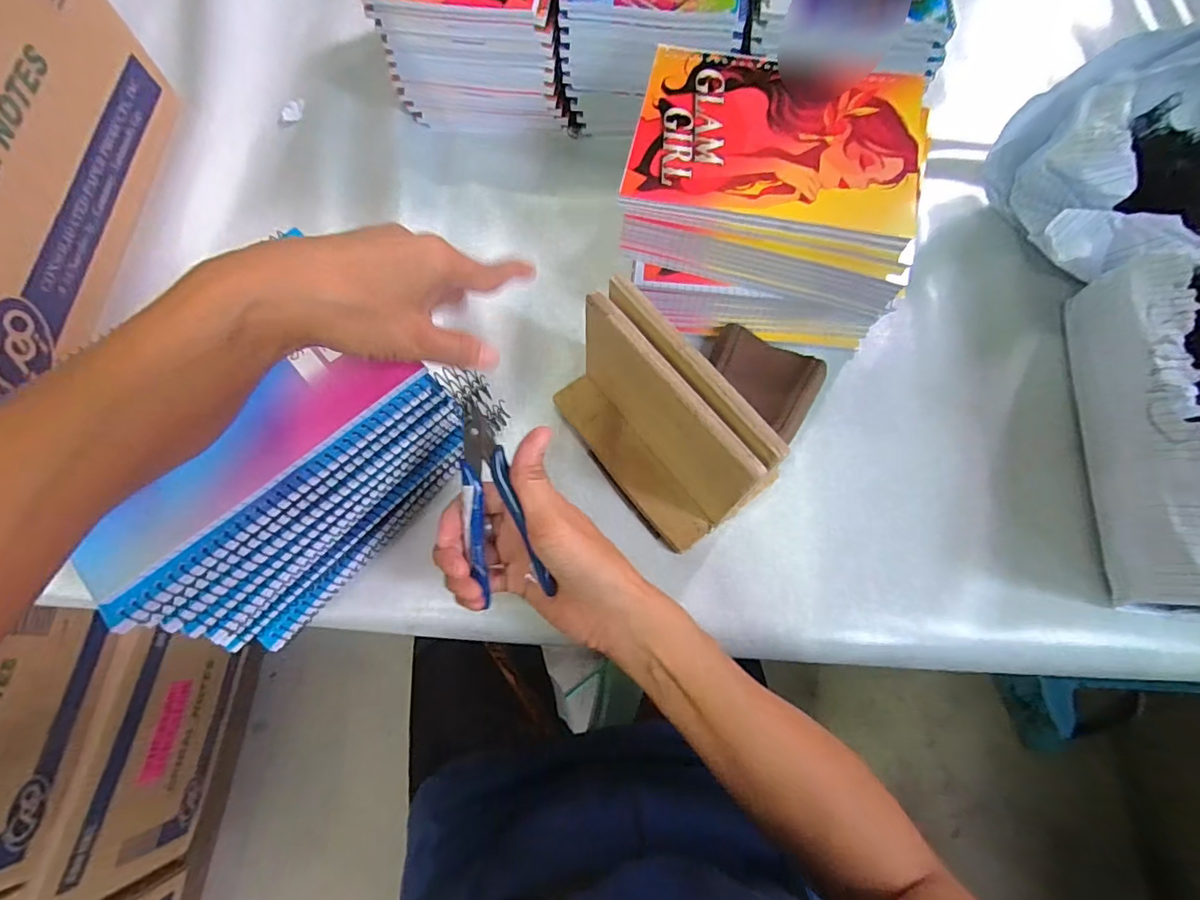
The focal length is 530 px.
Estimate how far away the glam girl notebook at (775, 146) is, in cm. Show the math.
Endpoints: (640, 117), (924, 162)
True size ≈ 20.6 cm
Size in the image = √((924 - 640)² + (162 - 117)²) = 288 px
Distance from the camera = focal length · true size / size in the image = 530 · 20.6 / 288 = 37.9 cm
